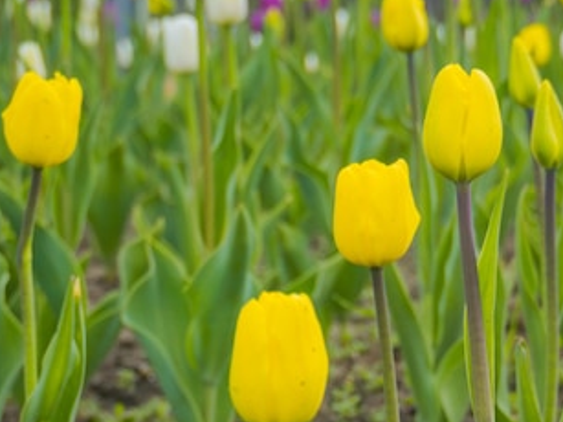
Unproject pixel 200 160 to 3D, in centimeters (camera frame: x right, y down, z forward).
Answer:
(-16, -10, 248)

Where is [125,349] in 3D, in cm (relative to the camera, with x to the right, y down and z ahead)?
(-32, 29, 263)

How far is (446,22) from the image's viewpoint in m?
2.21

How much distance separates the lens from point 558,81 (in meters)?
3.05

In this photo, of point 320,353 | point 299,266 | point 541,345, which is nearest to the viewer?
point 320,353

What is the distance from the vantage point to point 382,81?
270 cm

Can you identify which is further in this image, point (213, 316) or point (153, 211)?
point (153, 211)

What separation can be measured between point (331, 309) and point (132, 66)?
1.68 m

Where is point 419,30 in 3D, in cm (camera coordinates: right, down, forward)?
(19, -25, 176)

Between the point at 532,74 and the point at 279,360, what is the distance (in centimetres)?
71

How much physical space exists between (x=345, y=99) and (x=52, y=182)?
3.30 feet

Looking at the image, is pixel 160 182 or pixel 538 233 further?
pixel 160 182

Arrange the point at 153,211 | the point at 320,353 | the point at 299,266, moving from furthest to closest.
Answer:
the point at 153,211
the point at 299,266
the point at 320,353

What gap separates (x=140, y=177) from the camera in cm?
315

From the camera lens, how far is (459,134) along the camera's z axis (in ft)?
3.17

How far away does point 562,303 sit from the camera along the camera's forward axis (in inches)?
65.7

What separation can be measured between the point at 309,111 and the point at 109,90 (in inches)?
36.5

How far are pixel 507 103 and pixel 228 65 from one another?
2.01 feet

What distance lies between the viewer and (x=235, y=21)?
2682mm

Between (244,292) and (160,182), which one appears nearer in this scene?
(244,292)

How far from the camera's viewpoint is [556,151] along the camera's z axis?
1197 millimetres

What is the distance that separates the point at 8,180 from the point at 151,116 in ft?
3.67

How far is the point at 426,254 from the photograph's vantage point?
2088mm
